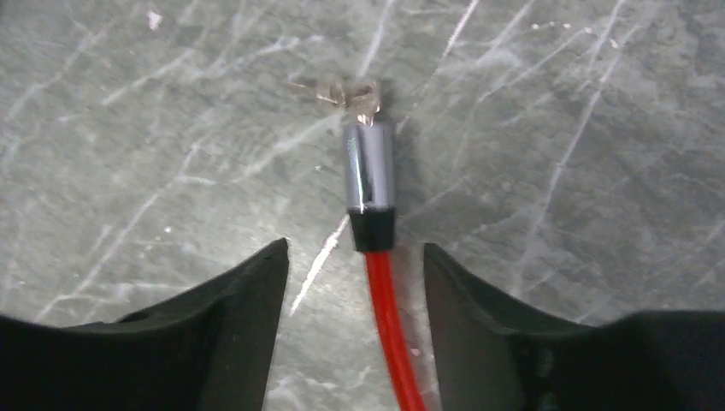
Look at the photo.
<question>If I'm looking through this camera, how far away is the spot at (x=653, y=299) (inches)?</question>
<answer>about 6.2 in</answer>
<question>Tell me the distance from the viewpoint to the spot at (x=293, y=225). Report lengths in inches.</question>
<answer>about 8.3 in</answer>
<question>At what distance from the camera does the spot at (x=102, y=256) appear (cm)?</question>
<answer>about 26.0 cm</answer>
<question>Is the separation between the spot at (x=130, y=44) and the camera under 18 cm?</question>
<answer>no</answer>
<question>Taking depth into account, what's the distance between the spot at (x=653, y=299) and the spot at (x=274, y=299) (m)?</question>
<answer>about 0.159 m</answer>
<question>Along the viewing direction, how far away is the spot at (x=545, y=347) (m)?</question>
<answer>about 0.044 m</answer>
